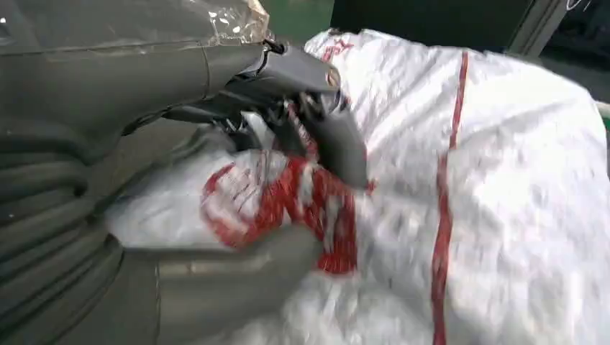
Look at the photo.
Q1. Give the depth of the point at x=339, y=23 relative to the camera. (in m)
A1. The camera is 0.284 m from the point at x=339, y=23.

